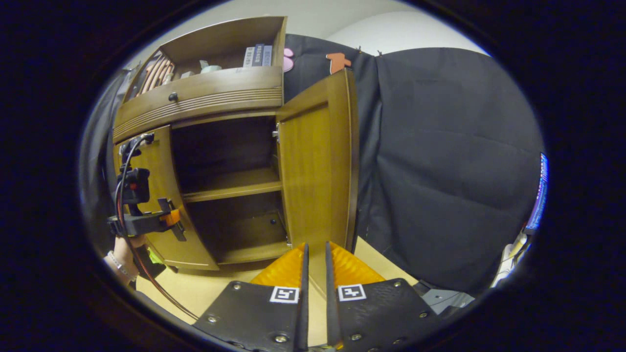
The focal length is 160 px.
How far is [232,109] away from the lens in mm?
304

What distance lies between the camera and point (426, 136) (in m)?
0.643

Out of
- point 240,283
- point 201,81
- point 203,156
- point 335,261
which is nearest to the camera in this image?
point 240,283

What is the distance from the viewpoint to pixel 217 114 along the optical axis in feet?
0.979

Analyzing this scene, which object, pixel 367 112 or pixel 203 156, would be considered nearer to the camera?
pixel 203 156

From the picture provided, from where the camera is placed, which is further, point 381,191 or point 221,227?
point 381,191

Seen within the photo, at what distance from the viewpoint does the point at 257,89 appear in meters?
0.314

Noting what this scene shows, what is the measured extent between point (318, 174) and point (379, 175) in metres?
0.904

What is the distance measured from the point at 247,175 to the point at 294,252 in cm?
49.1

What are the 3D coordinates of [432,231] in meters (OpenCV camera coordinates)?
(0.663, 0.332, 0.651)

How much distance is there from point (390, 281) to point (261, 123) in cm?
76.7

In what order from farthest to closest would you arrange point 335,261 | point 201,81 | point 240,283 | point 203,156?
1. point 203,156
2. point 201,81
3. point 335,261
4. point 240,283

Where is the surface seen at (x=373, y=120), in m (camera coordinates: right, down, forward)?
(0.387, -0.436, 0.901)

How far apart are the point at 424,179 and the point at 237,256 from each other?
95.1 cm

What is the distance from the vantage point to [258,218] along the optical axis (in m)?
0.750

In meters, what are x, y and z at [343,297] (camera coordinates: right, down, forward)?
(0.015, 0.066, 0.056)

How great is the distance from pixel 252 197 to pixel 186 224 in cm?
49.4

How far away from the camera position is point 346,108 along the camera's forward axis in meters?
0.114

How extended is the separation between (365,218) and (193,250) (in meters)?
1.091

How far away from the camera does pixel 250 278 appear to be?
0.412 m

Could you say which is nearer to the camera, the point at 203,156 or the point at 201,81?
the point at 201,81

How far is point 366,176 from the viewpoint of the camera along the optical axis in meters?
1.000

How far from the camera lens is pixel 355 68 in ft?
2.657
